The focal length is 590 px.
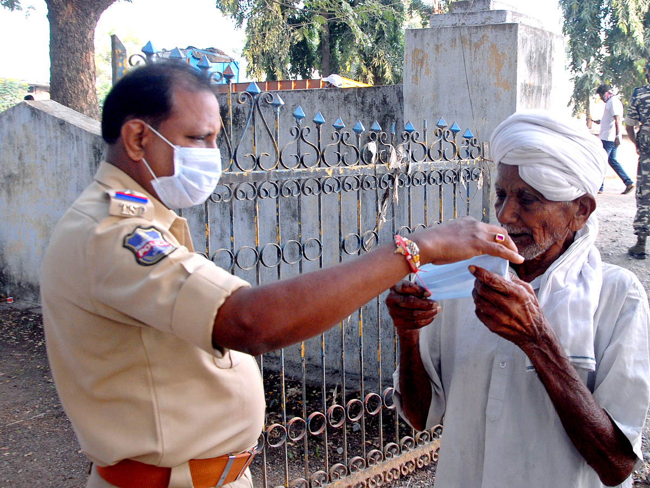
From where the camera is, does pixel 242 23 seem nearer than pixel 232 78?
No

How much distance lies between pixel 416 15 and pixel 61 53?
15119 millimetres

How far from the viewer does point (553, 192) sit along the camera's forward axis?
6.04ft

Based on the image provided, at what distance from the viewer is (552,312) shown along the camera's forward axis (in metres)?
1.79

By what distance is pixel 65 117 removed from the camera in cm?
666

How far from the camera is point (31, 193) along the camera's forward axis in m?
7.06

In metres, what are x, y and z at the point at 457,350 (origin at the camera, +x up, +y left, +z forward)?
(-0.36, -0.45, 2.00)

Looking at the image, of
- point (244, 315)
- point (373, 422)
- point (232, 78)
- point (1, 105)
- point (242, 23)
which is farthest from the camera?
point (1, 105)

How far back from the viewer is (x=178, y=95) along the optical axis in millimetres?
1502

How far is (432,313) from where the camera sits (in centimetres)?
186

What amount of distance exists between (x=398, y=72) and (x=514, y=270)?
17.0 m

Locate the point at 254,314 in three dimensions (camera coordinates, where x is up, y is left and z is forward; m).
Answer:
(-0.14, 0.14, 1.19)

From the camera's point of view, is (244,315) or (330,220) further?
(330,220)

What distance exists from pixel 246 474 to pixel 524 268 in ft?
3.72

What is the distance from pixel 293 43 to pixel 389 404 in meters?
13.2

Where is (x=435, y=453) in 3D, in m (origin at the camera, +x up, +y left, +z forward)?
(-1.53, -0.80, 4.28)

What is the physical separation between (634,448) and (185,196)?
1432mm

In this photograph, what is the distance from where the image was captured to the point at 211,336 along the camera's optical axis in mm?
1208

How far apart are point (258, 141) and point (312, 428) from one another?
2.69 m

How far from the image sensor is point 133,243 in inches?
48.8

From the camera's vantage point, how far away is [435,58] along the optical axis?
4.79m

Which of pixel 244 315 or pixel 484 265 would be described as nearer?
pixel 244 315

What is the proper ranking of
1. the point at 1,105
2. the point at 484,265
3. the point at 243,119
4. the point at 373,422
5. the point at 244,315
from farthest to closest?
1. the point at 1,105
2. the point at 243,119
3. the point at 373,422
4. the point at 484,265
5. the point at 244,315
